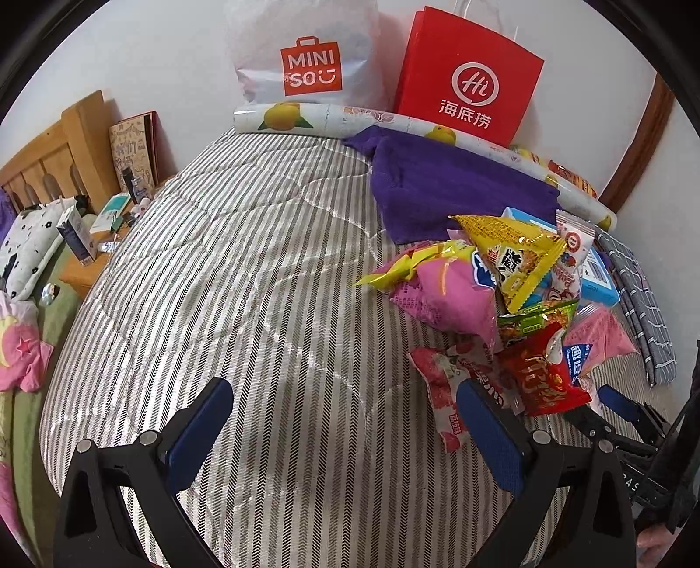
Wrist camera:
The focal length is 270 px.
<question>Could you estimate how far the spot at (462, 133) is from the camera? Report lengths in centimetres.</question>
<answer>34.3</answer>
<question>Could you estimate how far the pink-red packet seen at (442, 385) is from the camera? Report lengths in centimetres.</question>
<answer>14.3</answer>
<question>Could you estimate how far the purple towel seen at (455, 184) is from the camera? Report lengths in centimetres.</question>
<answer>33.0</answer>
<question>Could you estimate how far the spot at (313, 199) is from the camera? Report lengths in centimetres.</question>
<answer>26.2</answer>
